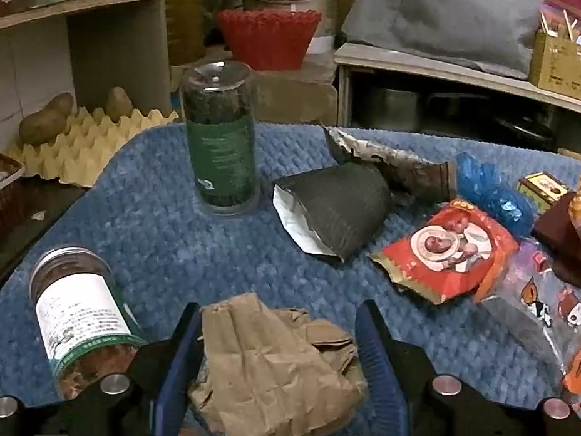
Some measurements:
Reading the photo row by row from the top, which of the dark pouch near (335, 212) or the tall green jar near (220, 137) would you reach first?
the tall green jar
Looking from the camera, where would a wedge on the dark pouch near (335, 212) stop it from drifting sideways into the tall green jar near (220, 137), left or right?
left
Looking from the camera, where would a wedge on the tall green jar near (220, 137) stop it from drifting sideways into the dark pouch near (335, 212), left or right?
right
